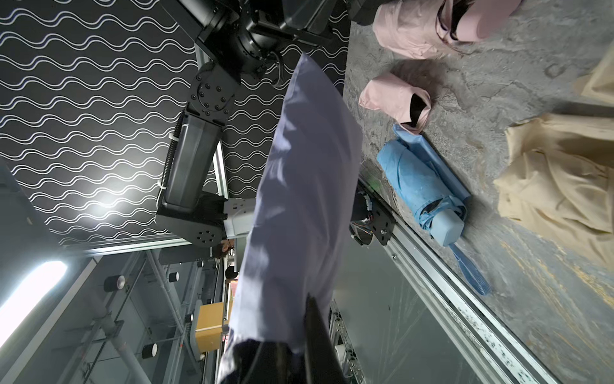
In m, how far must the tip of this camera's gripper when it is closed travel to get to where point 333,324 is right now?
0.848

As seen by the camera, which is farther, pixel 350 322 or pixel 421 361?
pixel 350 322

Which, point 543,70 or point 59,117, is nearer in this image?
point 543,70

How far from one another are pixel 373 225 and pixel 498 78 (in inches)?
12.95

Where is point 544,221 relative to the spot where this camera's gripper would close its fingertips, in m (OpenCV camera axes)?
(0.204, -0.024, 0.082)

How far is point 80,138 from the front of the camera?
23.28 inches

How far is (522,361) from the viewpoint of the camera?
24.1 cm

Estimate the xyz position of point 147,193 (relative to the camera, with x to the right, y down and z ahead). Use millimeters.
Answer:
(-491, 17, 703)

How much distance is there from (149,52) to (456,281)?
79.2cm

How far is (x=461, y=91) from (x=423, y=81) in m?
0.074

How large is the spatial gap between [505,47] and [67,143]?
0.932 meters

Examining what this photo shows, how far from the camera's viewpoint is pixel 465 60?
27.7cm

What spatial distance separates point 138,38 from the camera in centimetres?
52.9

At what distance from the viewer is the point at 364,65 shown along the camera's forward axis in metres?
0.511

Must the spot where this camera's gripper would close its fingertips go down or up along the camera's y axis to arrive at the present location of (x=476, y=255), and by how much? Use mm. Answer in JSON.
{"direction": "down", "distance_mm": 33}

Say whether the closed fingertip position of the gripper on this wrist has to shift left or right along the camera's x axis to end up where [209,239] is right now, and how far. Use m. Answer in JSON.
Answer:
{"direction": "left", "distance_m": 0.169}

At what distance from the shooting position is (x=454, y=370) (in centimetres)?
32.5

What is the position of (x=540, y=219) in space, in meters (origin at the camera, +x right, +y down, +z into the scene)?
(0.205, 0.025, 0.181)

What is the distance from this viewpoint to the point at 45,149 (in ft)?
1.916

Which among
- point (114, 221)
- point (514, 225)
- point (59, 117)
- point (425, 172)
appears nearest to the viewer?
point (514, 225)

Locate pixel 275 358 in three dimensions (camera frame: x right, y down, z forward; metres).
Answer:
(-0.006, 0.046, 0.062)

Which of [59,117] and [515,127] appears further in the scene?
[59,117]

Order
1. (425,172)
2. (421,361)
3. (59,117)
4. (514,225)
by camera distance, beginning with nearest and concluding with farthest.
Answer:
1. (514,225)
2. (425,172)
3. (421,361)
4. (59,117)

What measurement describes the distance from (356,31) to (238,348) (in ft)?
2.115

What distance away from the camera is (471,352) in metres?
0.298

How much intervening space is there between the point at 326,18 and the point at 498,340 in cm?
41.1

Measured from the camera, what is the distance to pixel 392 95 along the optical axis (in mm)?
342
